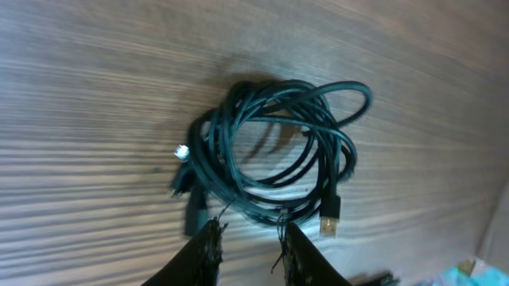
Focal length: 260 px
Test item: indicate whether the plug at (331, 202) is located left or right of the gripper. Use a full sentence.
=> Measured against the claw, the plug at (331, 202) lies right.
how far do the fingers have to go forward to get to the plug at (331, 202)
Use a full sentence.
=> For the fingertips to be even with the plug at (331, 202), the arm must advance 9 cm.
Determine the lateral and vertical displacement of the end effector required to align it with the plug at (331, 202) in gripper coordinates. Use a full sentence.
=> The in-plane displacement from the gripper axis to the plug at (331, 202) amounts to 6 cm to the right and 6 cm down.
